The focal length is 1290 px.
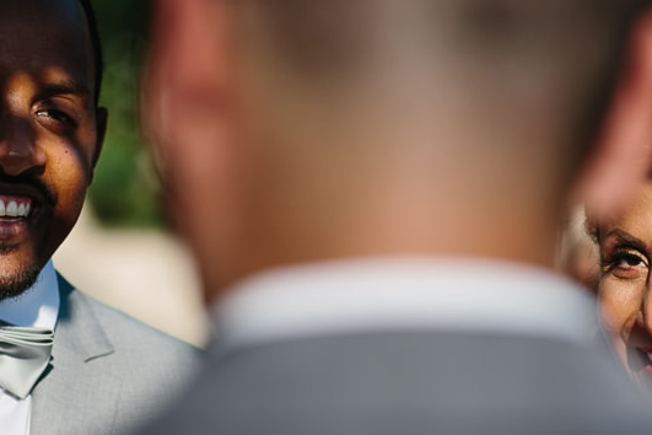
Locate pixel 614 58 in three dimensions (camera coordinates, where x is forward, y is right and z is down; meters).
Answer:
(1.21, 0.27, -0.15)

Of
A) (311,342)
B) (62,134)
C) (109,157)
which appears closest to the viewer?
(311,342)

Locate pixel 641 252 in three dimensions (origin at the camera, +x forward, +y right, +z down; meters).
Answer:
(3.64, 0.90, 0.10)

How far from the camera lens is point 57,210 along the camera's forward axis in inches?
126

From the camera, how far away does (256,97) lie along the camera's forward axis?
1190 millimetres

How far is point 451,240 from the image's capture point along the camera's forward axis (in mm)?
1130

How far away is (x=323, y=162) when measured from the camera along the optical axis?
1.15m

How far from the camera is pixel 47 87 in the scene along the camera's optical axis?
10.5 feet

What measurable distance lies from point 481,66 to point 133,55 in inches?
16.9

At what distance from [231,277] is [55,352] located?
88.5 inches

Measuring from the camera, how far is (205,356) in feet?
4.02

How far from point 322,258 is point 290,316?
0.06m

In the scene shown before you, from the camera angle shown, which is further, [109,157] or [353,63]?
[109,157]

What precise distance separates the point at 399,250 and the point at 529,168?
0.47 feet

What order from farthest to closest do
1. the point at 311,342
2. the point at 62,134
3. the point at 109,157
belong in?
the point at 109,157 > the point at 62,134 > the point at 311,342

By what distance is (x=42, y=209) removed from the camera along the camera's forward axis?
10.4 ft

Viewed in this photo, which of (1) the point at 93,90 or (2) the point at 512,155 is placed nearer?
(2) the point at 512,155

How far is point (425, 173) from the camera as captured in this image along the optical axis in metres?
1.14

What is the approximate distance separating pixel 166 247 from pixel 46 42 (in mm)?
8776

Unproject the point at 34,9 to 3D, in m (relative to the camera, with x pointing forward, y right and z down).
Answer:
(3.23, -0.72, -0.51)

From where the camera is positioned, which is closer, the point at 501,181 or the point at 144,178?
the point at 501,181

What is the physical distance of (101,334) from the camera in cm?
347

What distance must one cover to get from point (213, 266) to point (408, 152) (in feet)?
0.74
